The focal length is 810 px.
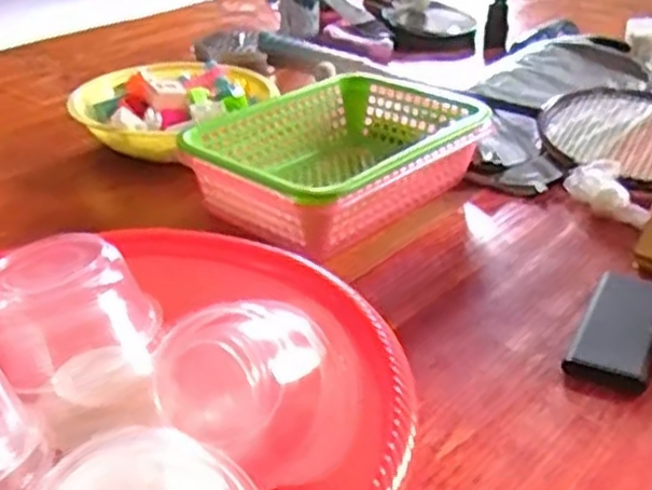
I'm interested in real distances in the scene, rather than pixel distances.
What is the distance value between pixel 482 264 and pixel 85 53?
93.4 cm

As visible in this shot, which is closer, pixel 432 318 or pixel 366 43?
pixel 432 318

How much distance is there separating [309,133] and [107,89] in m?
0.30

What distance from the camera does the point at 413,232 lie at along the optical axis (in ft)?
2.79

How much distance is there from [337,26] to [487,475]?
0.98 metres

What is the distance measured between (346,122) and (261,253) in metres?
0.47

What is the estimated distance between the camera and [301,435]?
0.48 meters

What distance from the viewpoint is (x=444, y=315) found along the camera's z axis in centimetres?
71.7

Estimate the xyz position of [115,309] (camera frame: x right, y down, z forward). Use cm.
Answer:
(-13.6, 4.1, 52.6)

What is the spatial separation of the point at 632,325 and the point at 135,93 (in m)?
0.65

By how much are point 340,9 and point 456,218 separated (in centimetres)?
67.4

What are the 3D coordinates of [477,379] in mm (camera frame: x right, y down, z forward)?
(119, 105, 636)

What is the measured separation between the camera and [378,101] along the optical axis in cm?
100.3

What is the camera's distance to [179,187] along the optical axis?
95.1cm

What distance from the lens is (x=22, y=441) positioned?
0.45 metres

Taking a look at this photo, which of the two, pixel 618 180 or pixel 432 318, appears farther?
pixel 618 180

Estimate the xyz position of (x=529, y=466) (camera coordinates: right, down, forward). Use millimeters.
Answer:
(139, 152, 556)

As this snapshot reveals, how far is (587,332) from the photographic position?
666mm

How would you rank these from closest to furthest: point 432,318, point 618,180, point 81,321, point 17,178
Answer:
point 81,321
point 432,318
point 618,180
point 17,178

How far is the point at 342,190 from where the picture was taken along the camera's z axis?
28.98 inches

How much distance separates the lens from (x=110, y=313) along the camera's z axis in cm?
52.5

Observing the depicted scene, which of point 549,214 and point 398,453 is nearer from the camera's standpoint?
point 398,453

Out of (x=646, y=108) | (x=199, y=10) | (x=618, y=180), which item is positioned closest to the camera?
(x=618, y=180)
